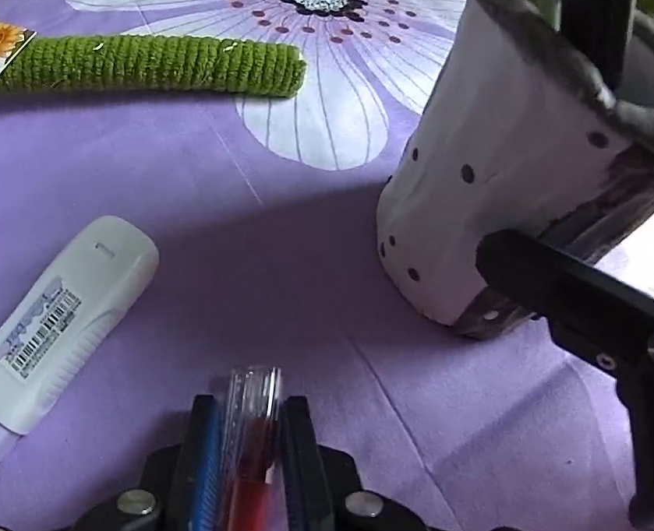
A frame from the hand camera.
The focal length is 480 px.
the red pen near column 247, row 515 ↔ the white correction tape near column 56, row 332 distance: 0.07 meters
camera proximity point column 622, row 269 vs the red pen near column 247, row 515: The red pen near column 247, row 515
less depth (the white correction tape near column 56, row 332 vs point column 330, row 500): Point column 330, row 500
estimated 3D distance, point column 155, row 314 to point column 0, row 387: 0.05 meters
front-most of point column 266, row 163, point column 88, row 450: Point column 88, row 450
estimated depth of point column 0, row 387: 0.10 meters
